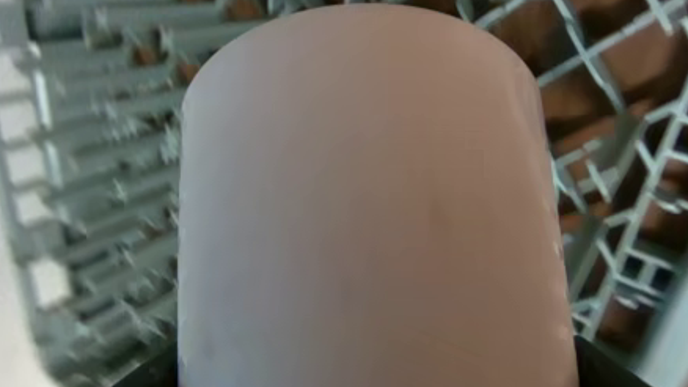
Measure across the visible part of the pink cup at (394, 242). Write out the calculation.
True span ≈ 6.1 cm
Edges: (179, 242), (559, 242)
Span in the image = 559 − 179 = 380 px
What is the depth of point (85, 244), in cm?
48.1
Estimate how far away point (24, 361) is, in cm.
62.6
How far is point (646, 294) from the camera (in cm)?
24.4
